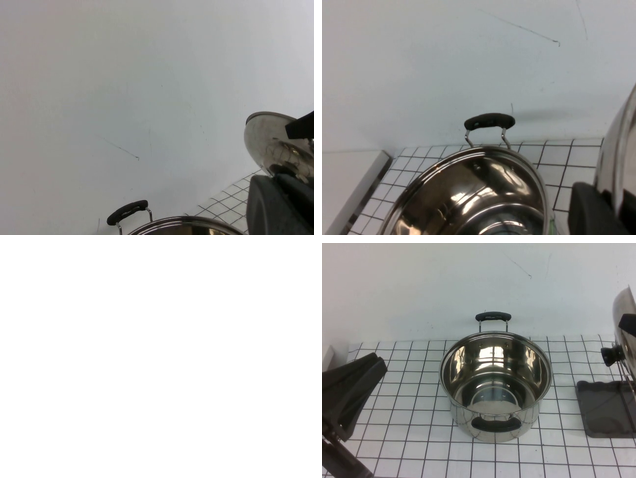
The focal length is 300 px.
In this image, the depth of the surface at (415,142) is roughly 710 mm.
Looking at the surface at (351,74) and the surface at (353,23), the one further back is the surface at (351,74).
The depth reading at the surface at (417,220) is 425 mm.
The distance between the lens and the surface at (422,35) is 455 mm.
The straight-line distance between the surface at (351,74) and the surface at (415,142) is 211 mm.
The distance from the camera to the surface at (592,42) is 371 mm.
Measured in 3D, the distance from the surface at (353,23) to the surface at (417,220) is 325 mm.
